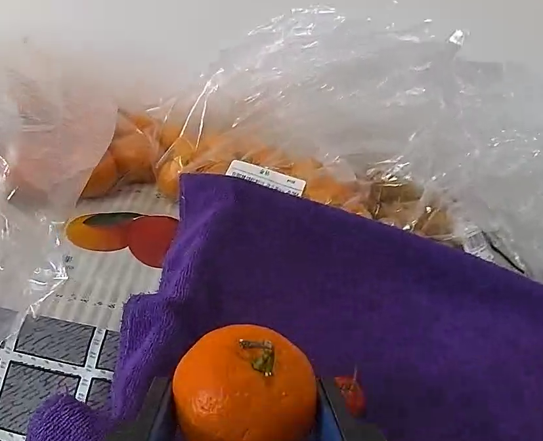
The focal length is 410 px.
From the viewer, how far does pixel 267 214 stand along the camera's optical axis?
0.251 metres

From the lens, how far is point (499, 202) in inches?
12.82

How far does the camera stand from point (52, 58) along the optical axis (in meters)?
0.324

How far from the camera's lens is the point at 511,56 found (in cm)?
32.8

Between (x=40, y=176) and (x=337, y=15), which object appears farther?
(x=337, y=15)

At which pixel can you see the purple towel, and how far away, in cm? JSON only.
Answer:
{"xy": [415, 316], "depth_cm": 24.6}

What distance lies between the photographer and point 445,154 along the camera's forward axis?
32.8 cm

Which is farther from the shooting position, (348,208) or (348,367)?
(348,208)

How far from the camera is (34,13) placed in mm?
297

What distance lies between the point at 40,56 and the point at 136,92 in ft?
0.355

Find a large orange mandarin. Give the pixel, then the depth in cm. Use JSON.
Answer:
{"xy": [245, 395], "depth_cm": 9.6}

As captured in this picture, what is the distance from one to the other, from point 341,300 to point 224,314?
79 mm

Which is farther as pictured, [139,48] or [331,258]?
[139,48]

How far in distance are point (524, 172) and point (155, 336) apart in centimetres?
33.9

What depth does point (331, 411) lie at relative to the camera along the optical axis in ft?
0.311

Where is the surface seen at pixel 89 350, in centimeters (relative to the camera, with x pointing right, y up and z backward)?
(-8.6, -5.9, -16.9)

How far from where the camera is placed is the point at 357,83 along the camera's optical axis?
1.022ft

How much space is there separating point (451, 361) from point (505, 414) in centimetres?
5.0

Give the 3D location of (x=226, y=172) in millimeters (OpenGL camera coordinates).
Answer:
(-32, 35, -287)
